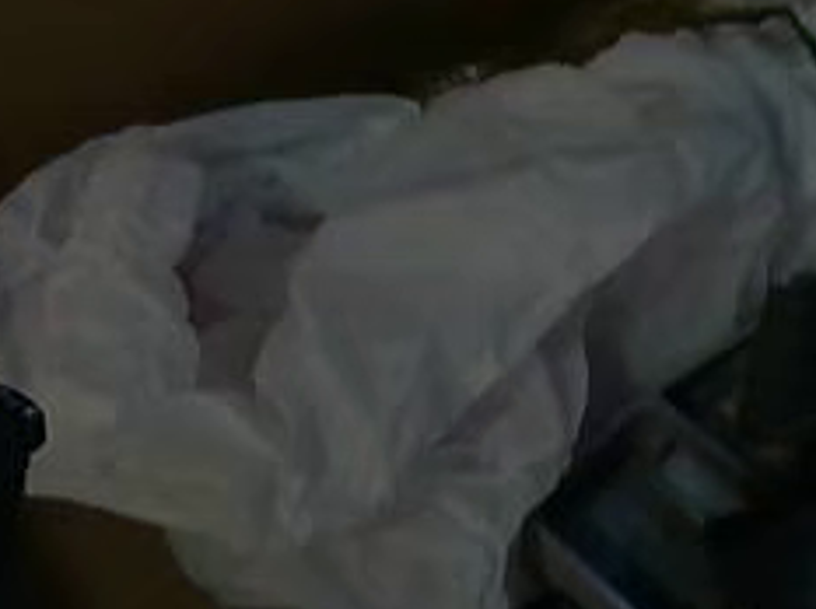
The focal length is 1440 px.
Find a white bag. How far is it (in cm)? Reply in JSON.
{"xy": [379, 313], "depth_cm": 30.2}
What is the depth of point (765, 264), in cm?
33.0
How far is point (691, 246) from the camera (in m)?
0.315
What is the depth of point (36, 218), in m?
0.341
